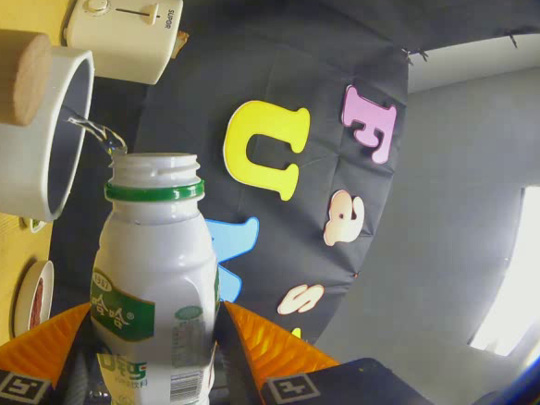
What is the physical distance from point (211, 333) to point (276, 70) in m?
1.187

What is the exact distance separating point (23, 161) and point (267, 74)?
45.51 inches

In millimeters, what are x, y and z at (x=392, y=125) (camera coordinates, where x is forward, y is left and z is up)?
(1554, -716, 457)

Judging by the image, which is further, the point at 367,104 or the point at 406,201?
the point at 406,201

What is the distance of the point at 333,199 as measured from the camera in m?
1.335

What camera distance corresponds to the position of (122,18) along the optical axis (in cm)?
39.0

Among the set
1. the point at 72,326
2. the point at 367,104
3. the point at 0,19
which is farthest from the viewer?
the point at 367,104

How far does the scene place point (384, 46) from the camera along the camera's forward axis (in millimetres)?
1464

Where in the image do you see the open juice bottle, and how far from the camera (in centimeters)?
(153,287), 9.5 centimeters

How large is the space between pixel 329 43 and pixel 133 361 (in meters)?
1.522

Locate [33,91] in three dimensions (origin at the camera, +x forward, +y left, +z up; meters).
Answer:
(0.046, 0.048, 0.028)

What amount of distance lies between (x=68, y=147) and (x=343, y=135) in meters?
1.332

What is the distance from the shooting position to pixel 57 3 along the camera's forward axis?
10.32 inches

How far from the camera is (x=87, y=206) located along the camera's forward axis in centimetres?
76.5

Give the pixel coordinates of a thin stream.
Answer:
(100, 131)

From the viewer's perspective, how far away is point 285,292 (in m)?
1.254

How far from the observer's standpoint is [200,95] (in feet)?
3.082

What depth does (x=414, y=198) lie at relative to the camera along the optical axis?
1739 mm

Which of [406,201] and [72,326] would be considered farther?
[406,201]
